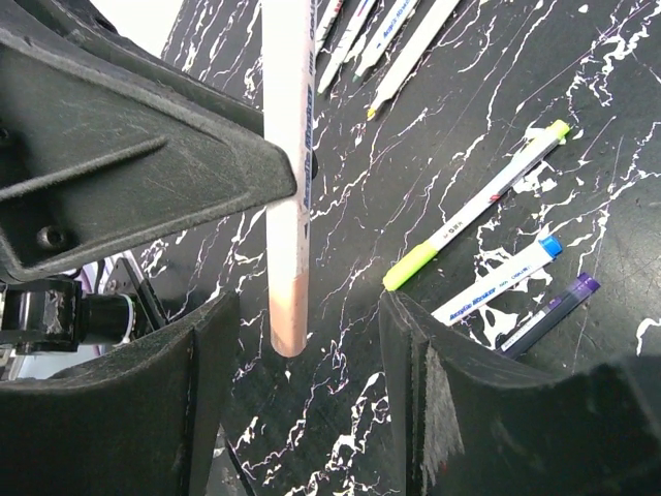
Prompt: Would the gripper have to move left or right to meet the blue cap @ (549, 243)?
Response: Pretty sure it's right.

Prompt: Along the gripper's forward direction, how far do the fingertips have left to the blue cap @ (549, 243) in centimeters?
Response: 5.5 centimetres forward.

